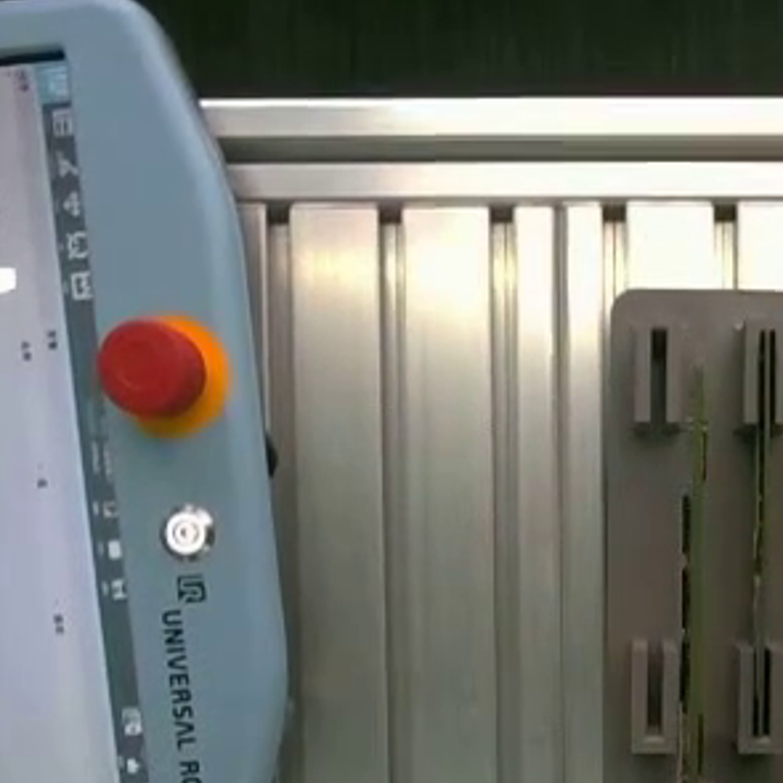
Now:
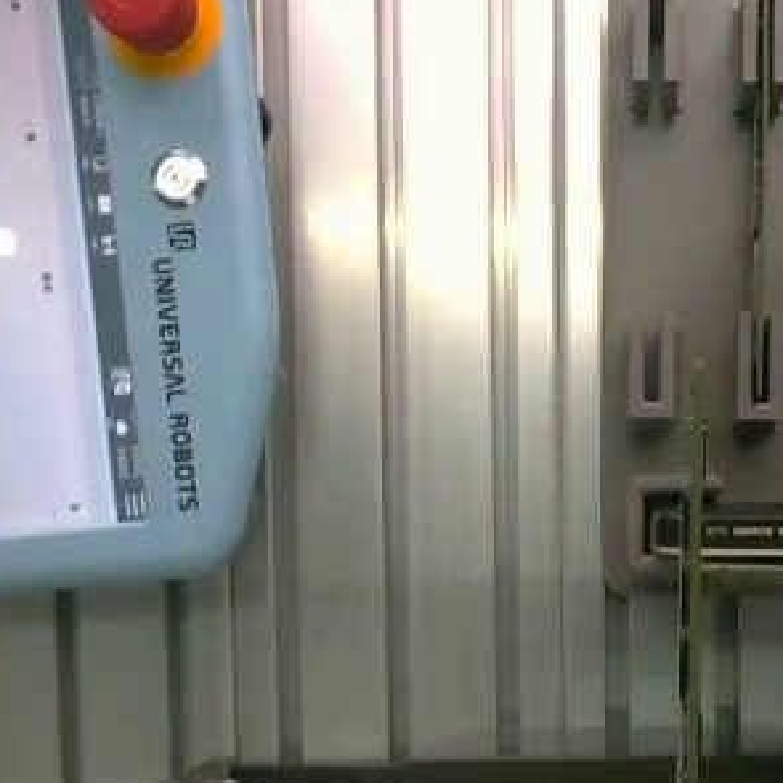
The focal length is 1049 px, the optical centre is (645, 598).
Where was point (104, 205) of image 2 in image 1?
[114, 550]
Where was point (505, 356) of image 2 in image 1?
[509, 673]
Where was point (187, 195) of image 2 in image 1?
[196, 549]
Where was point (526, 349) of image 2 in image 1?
[530, 664]
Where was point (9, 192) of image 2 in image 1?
[21, 536]
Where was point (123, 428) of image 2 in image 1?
[134, 766]
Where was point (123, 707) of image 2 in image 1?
out of view
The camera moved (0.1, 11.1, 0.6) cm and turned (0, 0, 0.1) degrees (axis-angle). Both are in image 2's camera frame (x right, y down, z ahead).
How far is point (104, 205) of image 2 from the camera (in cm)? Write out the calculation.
In image 1: (114, 550)
Lens distortion: small
Corrected for the turn = (114, 550) rotated by (0, 0, -0.1) degrees = (114, 551)
Shift in y = 551 - 205 = 346 px
Pixels from centre = 551 - 598 = -47 px
Depth = (focal length · move down - pixels from centre · move ahead) / shift = (1049 · 11.1 - (-47) · 0.6) / 346 = (11643.9 - (-28.2)) / 346 = 11672.1 / 346 = 33.7 cm
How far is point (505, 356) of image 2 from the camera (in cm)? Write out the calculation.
In image 1: (509, 673)
Lens distortion: small
Corrected for the turn = (509, 673) rotated by (0, 0, -0.1) degrees = (509, 673)
Shift in y = 673 - 356 = 317 px
Pixels from centre = 673 - 598 = 75 px
Depth = (focal length · move down - pixels from centre · move ahead) / shift = (1049 · 11.1 - 75 · 0.6) / 317 = (11643.9 - 45) / 317 = 11598.9 / 317 = 36.6 cm
